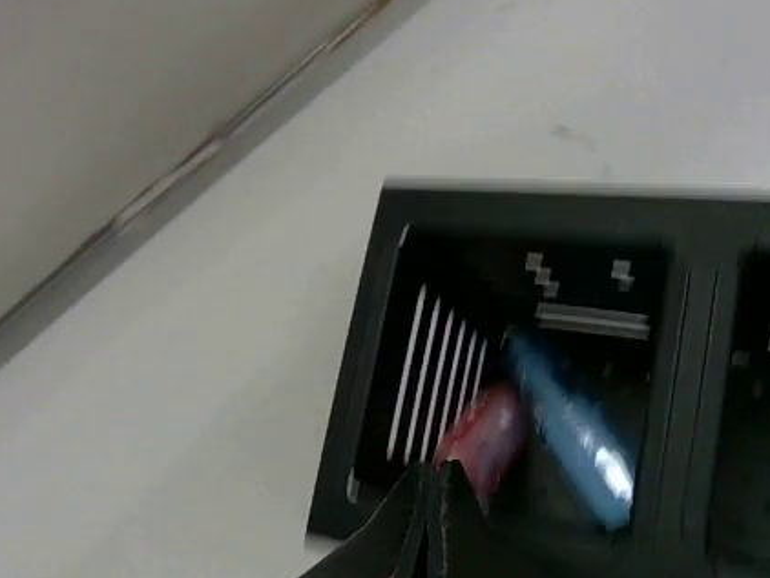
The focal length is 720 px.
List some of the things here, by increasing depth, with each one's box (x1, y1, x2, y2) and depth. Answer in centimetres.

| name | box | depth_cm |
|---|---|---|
| blue bottle | [504, 332, 635, 532] | 27.0 |
| red object | [434, 383, 531, 512] | 27.1 |

